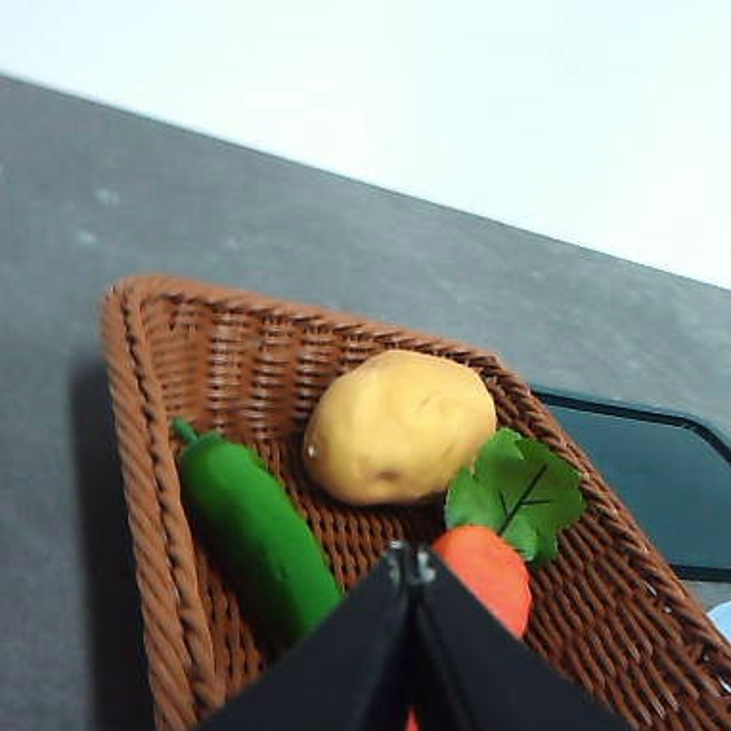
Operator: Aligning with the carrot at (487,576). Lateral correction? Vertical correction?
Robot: 2.6 cm right, 8.7 cm down.
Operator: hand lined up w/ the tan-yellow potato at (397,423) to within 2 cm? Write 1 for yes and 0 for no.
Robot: 0
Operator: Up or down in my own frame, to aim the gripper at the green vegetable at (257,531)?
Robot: Down.
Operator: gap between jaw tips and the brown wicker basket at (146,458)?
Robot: 13.7 cm.
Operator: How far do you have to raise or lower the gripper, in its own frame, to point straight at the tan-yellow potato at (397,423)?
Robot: 5.3 cm down.
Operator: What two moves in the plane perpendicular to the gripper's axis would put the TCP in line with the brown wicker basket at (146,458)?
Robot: 7.5 cm left, 3.0 cm down.
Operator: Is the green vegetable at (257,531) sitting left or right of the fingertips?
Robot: Left.
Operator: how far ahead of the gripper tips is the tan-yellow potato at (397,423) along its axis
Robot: 19.1 cm.
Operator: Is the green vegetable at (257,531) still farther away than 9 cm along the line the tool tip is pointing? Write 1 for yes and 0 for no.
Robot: 1
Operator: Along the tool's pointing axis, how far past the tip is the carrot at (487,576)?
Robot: 13.8 cm.
